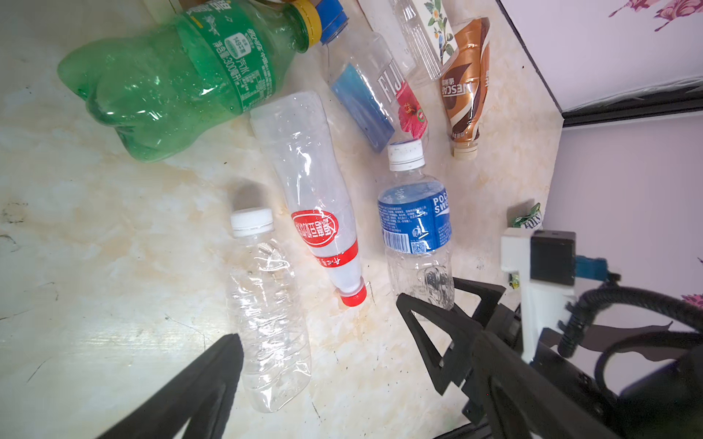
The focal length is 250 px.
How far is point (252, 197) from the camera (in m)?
0.220
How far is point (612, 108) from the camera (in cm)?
61.4
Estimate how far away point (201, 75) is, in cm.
14.4
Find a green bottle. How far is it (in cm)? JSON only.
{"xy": [171, 76], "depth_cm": 13.8}
